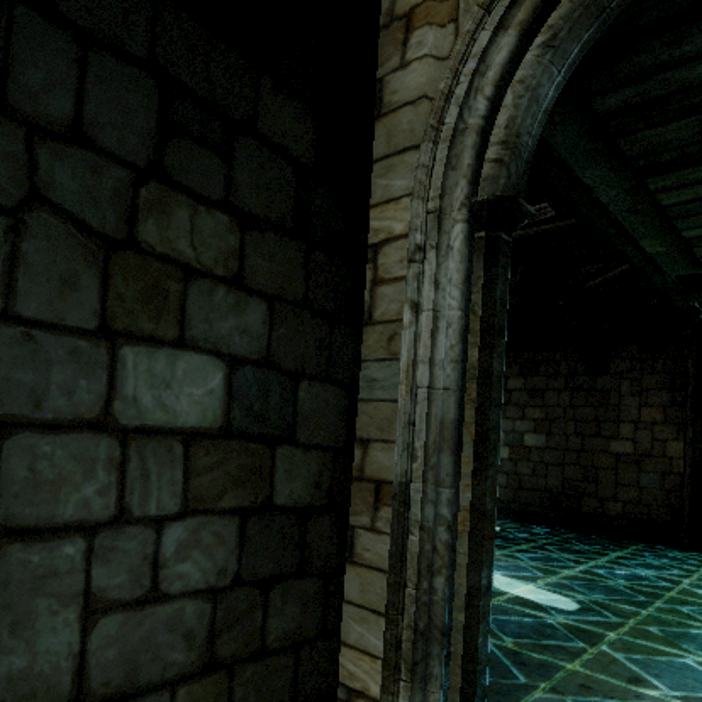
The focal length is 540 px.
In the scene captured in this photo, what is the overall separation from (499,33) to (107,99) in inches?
79.4

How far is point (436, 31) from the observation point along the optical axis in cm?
331

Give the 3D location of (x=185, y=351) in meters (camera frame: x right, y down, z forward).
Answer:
(-0.73, 0.01, 2.32)

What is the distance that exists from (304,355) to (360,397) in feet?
1.66

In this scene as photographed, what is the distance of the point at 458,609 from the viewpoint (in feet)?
9.15

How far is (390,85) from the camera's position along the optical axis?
11.4ft

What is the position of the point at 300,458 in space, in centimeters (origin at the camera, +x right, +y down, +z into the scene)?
(-27, 58, 284)

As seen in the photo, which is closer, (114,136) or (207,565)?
(114,136)

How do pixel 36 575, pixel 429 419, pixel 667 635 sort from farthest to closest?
pixel 667 635 → pixel 429 419 → pixel 36 575

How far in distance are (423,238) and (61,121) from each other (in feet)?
5.95

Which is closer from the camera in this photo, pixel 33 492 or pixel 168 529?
pixel 33 492

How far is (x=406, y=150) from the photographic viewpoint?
10.8 ft

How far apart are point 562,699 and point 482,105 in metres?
3.92

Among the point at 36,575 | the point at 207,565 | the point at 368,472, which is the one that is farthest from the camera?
the point at 368,472

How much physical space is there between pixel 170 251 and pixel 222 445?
0.89 metres

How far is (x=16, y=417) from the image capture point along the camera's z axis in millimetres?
1767

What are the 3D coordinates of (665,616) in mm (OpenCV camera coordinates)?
(3520, 3023, 6249)

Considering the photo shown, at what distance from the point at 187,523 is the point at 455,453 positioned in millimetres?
1383

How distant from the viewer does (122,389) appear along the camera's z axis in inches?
81.9

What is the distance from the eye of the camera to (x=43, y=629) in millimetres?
1760

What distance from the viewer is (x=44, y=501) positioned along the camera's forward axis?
1809mm

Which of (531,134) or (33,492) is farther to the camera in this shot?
(531,134)

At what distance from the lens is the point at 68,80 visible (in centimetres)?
202
